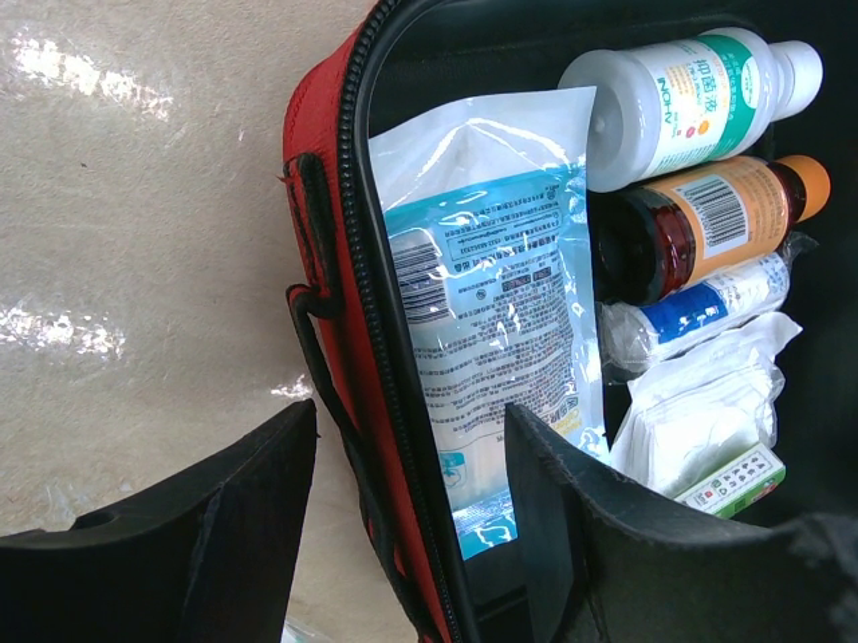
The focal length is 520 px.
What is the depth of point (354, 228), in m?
0.097
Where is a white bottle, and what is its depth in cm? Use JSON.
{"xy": [684, 103], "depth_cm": 16.5}
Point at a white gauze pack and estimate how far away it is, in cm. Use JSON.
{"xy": [480, 180], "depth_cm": 17.2}
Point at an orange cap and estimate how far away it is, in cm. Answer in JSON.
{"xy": [811, 173], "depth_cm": 21.1}
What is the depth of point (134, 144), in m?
0.155
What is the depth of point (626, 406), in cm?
22.6
